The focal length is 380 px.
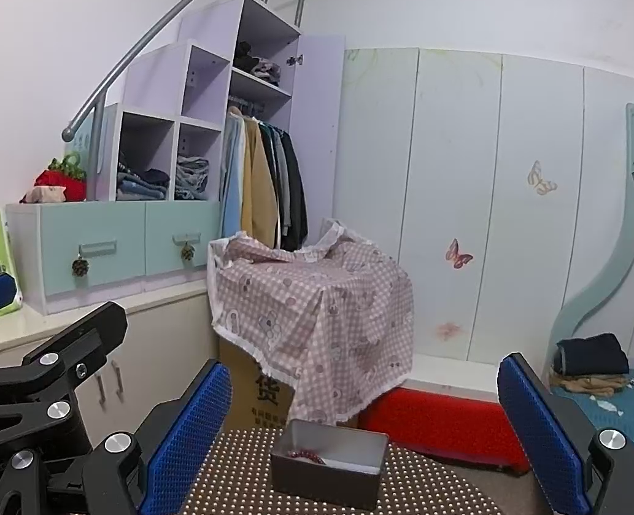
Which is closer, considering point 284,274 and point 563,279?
point 284,274

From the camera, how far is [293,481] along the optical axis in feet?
1.470

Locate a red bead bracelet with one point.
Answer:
(307, 455)

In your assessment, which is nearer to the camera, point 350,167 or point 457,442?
point 457,442

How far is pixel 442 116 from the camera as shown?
1.613 m

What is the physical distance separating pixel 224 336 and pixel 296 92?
1.265 metres

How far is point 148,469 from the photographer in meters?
0.073

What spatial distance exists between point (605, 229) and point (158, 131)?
1.878 m

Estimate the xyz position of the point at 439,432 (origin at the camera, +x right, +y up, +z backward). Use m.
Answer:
(0.492, -0.727, -1.396)

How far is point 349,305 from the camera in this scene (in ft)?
4.040

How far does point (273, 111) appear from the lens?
1.885 meters

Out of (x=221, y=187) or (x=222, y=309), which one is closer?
(x=222, y=309)

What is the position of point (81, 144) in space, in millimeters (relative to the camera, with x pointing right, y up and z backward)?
(-797, 375, -1058)

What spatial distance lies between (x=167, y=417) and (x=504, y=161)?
1732 millimetres

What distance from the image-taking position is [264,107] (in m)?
1.893

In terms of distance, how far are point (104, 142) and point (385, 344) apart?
1286 millimetres

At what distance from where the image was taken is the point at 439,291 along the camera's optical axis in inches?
67.23

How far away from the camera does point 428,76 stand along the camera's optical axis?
1619 millimetres
